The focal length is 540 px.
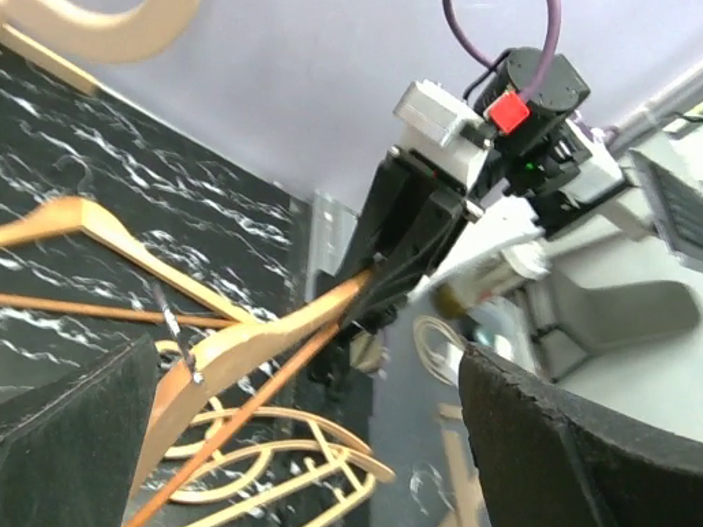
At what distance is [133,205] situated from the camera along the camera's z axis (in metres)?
0.674

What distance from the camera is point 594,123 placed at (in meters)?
0.895

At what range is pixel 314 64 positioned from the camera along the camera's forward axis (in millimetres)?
793

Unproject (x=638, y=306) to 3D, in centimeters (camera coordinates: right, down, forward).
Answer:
(116.1, 17.6, 225.1)

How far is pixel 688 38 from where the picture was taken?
795 millimetres

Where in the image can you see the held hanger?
(245, 348)

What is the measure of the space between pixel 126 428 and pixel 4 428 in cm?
4.4

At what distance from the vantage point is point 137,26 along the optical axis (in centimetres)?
18.5

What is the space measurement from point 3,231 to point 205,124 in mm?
392

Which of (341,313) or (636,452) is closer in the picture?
(636,452)

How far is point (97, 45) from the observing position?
18.9 cm

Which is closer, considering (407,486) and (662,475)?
(662,475)

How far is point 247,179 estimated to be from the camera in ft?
2.831

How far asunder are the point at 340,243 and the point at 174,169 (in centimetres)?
30.7

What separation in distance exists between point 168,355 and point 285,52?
463mm

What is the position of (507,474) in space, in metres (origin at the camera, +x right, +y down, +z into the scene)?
(0.032, 0.043, 0.110)

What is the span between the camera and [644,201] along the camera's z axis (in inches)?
33.87

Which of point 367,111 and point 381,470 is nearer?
point 381,470
